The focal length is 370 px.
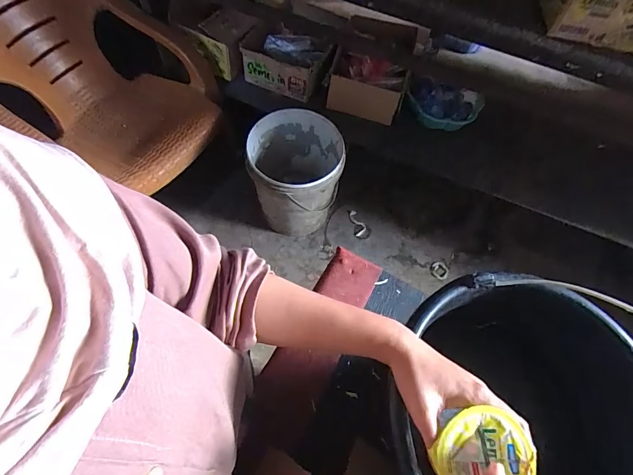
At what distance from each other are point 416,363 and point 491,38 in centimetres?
81.3

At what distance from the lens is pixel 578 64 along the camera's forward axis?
2.620 feet

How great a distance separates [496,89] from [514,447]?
3.684ft

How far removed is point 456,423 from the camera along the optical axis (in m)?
0.28

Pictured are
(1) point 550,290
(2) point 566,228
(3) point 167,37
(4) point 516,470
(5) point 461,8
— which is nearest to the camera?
(4) point 516,470

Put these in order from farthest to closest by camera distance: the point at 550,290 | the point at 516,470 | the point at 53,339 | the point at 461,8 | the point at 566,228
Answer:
the point at 566,228 > the point at 461,8 > the point at 550,290 > the point at 516,470 > the point at 53,339

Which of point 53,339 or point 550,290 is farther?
point 550,290

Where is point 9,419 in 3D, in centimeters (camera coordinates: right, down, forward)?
(-13.6, 8.1, 16.3)

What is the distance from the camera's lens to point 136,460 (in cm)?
21.0

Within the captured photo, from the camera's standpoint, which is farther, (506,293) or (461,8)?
(461,8)

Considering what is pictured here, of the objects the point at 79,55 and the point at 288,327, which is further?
the point at 79,55

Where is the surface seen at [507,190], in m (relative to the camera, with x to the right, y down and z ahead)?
(0.667, -0.166, 1.288)

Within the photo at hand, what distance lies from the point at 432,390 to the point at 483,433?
0.157ft

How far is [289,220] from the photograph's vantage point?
4.077 ft

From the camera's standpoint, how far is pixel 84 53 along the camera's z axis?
3.842 ft

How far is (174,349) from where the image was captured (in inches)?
9.74

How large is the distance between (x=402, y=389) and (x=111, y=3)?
1.37 meters

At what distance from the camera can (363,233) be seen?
1404 mm

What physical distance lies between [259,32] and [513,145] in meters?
0.91

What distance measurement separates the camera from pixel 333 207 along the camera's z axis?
145.3cm

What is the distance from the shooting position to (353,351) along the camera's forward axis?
34.2cm

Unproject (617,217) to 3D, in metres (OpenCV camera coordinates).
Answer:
(0.924, -0.063, 1.130)
